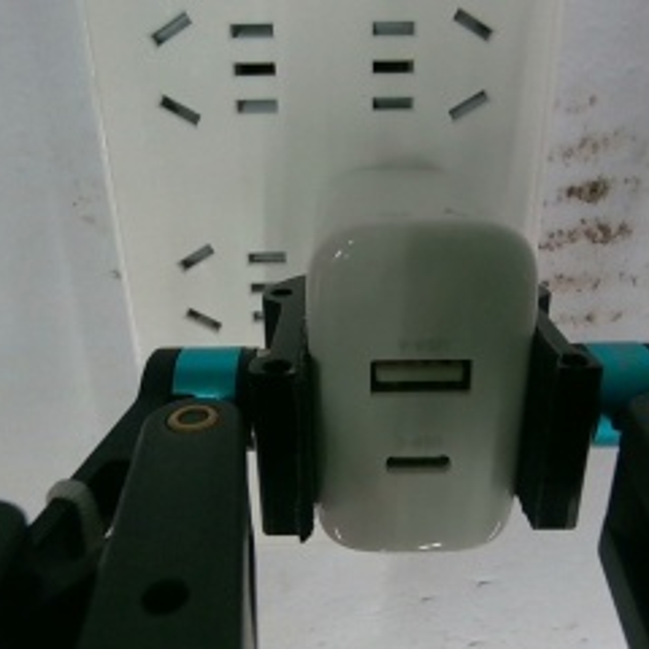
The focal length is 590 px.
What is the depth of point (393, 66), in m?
0.106
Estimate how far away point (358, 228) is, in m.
0.082
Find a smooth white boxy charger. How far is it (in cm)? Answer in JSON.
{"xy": [420, 279], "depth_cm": 8.3}
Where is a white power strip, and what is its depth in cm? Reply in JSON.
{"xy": [266, 95], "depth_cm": 10.8}
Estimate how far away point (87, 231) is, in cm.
14.6
